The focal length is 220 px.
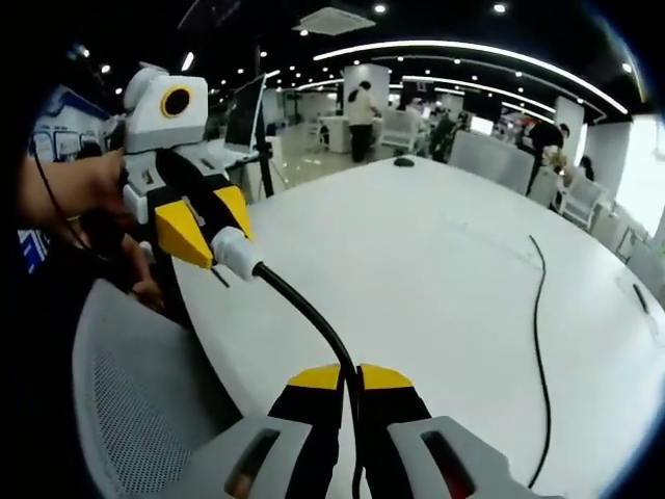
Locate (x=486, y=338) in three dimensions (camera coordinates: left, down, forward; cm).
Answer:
(-21.4, 11.9, 25.9)

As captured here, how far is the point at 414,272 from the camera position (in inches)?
14.75

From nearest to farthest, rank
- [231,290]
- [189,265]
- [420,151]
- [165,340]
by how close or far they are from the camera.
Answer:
[165,340] < [231,290] < [189,265] < [420,151]

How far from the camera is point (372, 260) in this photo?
0.403 m

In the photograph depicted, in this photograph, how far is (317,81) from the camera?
14.799ft

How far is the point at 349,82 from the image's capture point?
14.219ft

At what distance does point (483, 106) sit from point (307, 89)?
4.492m

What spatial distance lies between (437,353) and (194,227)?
11.60 inches

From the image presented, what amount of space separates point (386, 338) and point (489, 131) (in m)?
3.645

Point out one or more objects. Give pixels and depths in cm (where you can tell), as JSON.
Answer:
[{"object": "gland", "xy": [237, 255], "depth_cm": 10.1}, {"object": "cable", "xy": [310, 315]}]

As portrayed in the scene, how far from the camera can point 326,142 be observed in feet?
13.137

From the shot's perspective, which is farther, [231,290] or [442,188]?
[442,188]

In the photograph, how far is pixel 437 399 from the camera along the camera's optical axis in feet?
0.664

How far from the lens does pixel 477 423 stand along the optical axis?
166mm

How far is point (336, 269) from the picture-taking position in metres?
0.385

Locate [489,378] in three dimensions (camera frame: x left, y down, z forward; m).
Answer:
(-0.196, 0.160, 0.209)

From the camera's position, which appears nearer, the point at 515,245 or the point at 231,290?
the point at 231,290

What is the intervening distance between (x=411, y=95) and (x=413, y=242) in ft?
11.274
